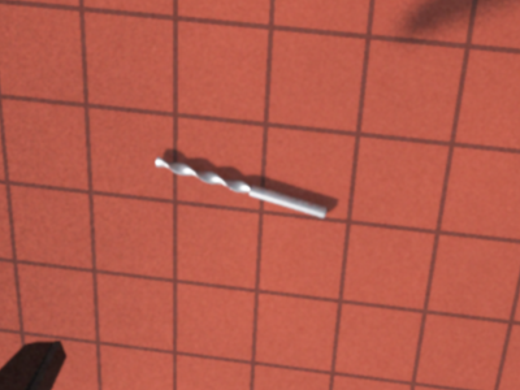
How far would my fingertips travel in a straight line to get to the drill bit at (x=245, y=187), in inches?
Roughly 2.7in.
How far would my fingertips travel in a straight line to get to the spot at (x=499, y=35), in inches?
Roughly 3.7in.
